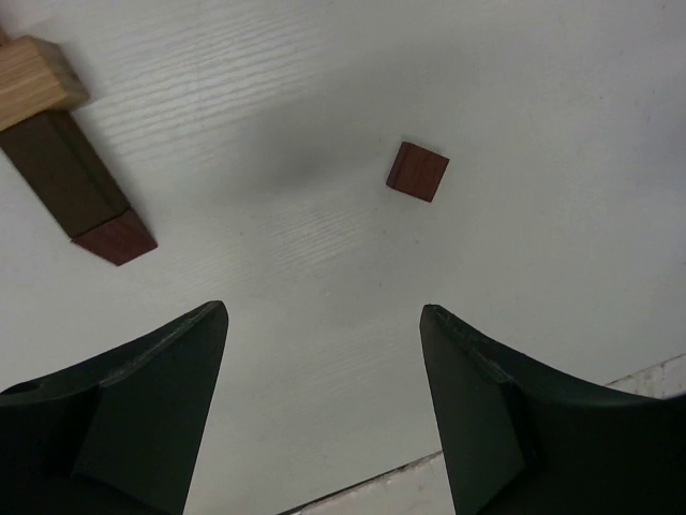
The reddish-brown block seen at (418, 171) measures 3.1 centimetres across.
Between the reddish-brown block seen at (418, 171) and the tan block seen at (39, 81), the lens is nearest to the tan block.
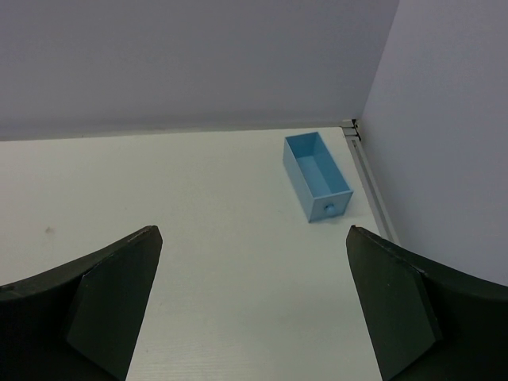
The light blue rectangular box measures 9.1 centimetres across.
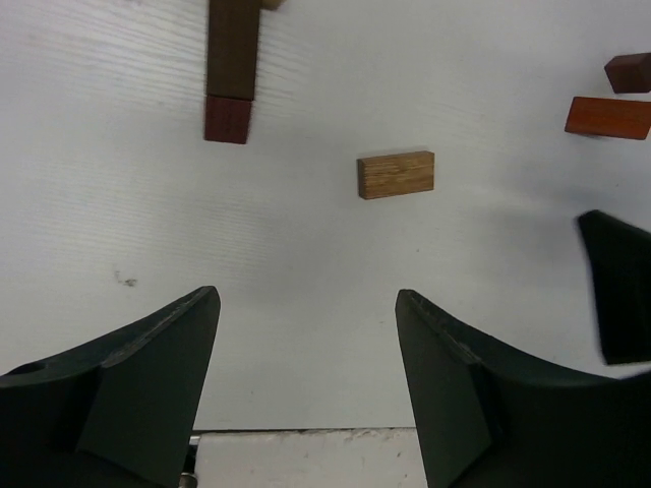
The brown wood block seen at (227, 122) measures 2.8 centimetres across.
